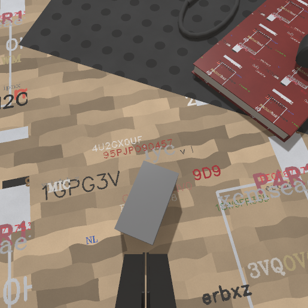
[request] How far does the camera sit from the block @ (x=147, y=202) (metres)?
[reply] Around 0.188m.
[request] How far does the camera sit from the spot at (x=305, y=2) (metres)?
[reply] Around 0.292m.
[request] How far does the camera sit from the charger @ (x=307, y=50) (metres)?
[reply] Around 0.238m.
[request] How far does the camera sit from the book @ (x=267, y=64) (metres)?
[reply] Around 0.260m.
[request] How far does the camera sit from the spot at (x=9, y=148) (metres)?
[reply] Around 0.242m.
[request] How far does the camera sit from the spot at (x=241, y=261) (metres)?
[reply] Around 0.203m.
